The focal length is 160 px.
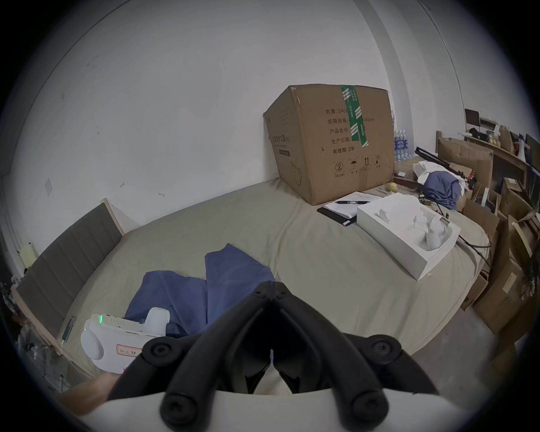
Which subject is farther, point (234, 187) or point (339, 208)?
point (234, 187)

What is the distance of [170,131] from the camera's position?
894 millimetres

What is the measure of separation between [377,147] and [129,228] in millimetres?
1902

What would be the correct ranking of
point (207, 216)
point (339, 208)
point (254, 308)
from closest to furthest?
point (254, 308)
point (339, 208)
point (207, 216)

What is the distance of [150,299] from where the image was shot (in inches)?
14.28

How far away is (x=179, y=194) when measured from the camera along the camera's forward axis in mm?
1100

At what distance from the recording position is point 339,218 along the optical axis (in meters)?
0.52

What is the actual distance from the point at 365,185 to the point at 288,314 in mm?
778

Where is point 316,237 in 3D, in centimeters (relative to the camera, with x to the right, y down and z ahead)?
(14.4, 6.6, 47.5)

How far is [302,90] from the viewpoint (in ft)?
1.51

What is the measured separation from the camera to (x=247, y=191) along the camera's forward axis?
41.29 inches

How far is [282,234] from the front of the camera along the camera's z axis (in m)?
0.53

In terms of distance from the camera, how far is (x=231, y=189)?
46.31 inches

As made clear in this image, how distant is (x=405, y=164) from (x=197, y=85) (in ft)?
4.74

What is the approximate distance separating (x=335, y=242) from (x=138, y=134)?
55.72 inches

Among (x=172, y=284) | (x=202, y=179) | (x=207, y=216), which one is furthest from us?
(x=202, y=179)

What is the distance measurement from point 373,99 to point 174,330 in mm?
1085

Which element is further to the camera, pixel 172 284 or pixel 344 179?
pixel 344 179

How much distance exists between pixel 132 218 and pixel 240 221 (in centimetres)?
114.1

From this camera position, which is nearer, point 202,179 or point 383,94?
point 383,94

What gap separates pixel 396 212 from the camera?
0.35 metres

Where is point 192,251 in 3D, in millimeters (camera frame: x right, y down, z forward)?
(-300, 136, 565)

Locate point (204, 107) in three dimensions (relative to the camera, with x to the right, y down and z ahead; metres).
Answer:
(-0.451, -0.751, 0.886)
